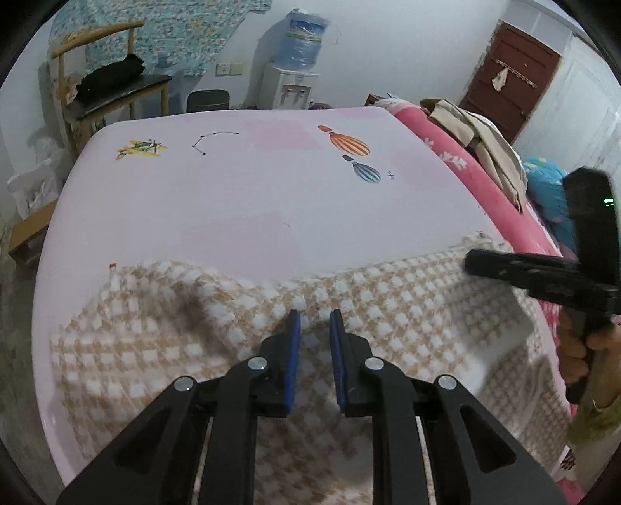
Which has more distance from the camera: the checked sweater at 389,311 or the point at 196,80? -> the point at 196,80
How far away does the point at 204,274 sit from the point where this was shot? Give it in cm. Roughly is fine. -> 12 cm
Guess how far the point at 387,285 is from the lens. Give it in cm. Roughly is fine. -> 15 cm
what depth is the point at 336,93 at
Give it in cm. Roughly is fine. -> 141 cm
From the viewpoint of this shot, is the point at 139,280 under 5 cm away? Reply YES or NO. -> NO
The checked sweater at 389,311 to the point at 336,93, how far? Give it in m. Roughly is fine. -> 1.79 m
